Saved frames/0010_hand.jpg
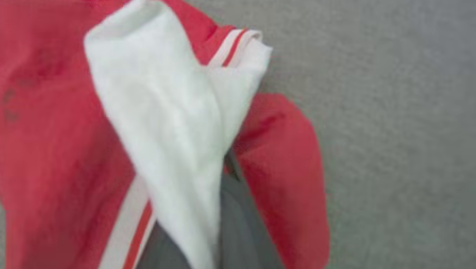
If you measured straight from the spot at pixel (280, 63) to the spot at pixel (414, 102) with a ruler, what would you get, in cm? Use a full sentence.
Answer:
Going straight from the spot at pixel (280, 63) to the spot at pixel (414, 102) covers 7.7 cm.
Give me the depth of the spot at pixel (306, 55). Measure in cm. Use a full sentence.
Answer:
From the viewpoint of this photo, the spot at pixel (306, 55) is 15.9 cm away.
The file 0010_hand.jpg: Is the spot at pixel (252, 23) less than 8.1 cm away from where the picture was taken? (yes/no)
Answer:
No.
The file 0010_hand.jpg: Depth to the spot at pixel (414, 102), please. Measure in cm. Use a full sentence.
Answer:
The distance from the camera to the spot at pixel (414, 102) comes out to 15.3 cm.
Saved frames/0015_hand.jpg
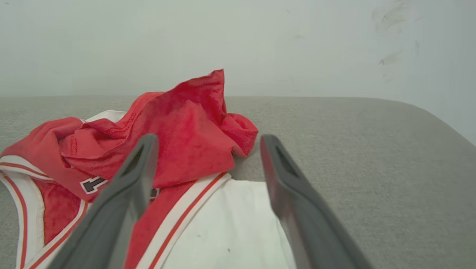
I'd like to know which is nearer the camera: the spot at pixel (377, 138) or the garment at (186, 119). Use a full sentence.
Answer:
Between the garment at (186, 119) and the spot at pixel (377, 138), the nearer to the camera turns out to be the garment at (186, 119).
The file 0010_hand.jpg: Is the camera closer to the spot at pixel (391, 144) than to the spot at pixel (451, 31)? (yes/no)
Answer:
Yes.
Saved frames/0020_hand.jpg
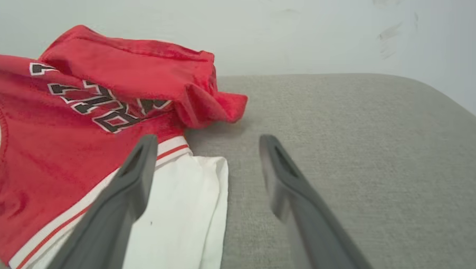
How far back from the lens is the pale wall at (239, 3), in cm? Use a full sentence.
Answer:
Along the camera's viewing axis, the pale wall at (239, 3) is 52.1 cm out.
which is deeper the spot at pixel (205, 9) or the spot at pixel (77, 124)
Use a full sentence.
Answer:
From the camera's viewpoint, the farther of the spot at pixel (205, 9) and the spot at pixel (77, 124) is the spot at pixel (205, 9).
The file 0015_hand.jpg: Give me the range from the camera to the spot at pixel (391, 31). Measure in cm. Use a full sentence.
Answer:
Along the camera's viewing axis, the spot at pixel (391, 31) is 56.5 cm out.
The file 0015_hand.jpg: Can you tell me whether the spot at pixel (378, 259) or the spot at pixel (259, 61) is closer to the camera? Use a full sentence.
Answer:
In the depth comparison of the spot at pixel (378, 259) and the spot at pixel (259, 61), the closer one is the spot at pixel (378, 259).
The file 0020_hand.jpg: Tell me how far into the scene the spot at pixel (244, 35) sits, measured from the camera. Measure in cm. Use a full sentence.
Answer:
Seen from the camera, the spot at pixel (244, 35) lies at a depth of 55.9 cm.
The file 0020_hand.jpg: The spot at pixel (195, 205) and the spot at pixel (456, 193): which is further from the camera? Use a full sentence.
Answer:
Of the spot at pixel (195, 205) and the spot at pixel (456, 193), the more distant from the viewpoint is the spot at pixel (456, 193).
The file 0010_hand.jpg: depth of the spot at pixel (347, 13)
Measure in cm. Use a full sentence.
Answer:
The distance from the camera to the spot at pixel (347, 13) is 17.2 cm.
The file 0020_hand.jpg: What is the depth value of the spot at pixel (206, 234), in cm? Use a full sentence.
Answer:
The camera is separated from the spot at pixel (206, 234) by 18.5 cm.
